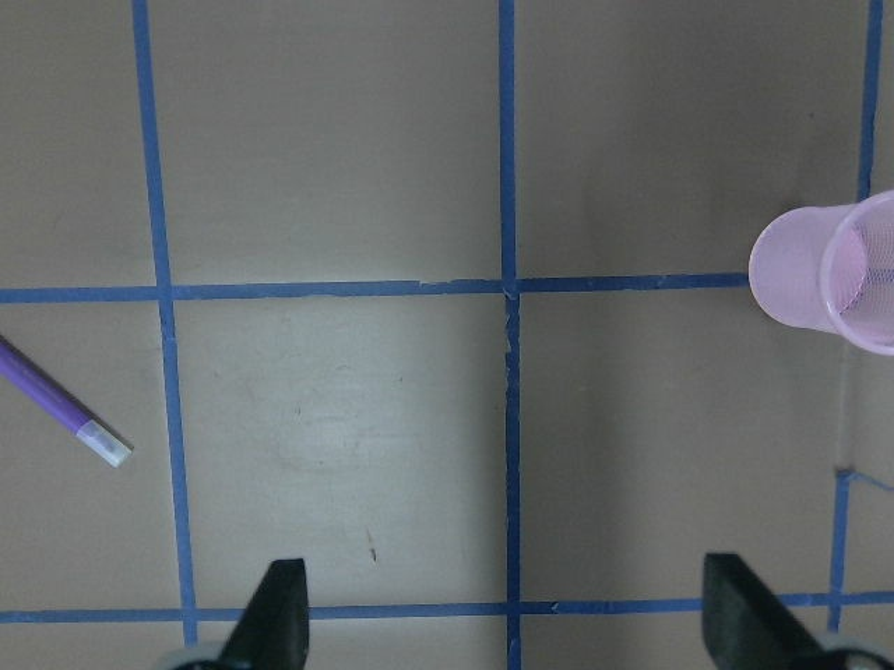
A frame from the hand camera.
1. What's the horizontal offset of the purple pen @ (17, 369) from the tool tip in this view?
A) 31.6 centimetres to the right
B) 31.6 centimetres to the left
B) 31.6 centimetres to the left
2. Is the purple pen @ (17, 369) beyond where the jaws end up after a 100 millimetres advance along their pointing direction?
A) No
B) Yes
B) Yes
